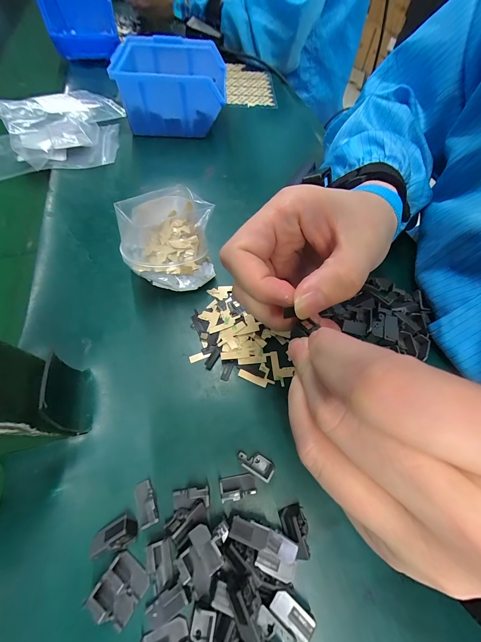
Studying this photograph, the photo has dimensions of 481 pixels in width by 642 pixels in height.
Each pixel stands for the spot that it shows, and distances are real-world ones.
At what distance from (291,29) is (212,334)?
554 mm

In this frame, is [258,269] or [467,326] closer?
[258,269]

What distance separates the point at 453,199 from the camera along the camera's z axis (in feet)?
0.686

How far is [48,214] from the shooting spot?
251 mm

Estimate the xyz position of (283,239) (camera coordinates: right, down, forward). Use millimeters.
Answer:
(22, -42, 128)

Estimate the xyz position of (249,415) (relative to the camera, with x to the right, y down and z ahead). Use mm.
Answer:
(6, 66, 174)

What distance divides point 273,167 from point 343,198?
0.606 meters

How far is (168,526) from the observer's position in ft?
0.442

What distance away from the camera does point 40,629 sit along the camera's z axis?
0.119m

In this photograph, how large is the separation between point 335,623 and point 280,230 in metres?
0.199

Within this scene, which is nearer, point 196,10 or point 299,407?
point 299,407

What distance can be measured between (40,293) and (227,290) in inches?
6.09

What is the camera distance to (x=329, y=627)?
12.4 cm

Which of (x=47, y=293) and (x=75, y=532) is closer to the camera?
(x=75, y=532)

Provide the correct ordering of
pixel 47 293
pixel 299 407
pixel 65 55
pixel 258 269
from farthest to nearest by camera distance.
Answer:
1. pixel 65 55
2. pixel 47 293
3. pixel 258 269
4. pixel 299 407

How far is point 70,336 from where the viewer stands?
188mm

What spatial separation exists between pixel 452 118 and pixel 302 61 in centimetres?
51.1

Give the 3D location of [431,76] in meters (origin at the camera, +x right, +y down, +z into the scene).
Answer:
(0.160, -0.204, 0.208)

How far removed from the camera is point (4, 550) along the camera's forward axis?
128mm

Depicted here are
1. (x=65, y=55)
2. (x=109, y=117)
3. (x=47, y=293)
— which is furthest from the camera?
(x=65, y=55)

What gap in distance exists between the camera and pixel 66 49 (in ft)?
1.429

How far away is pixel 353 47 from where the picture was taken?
57.1 centimetres

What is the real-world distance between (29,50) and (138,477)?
772 millimetres
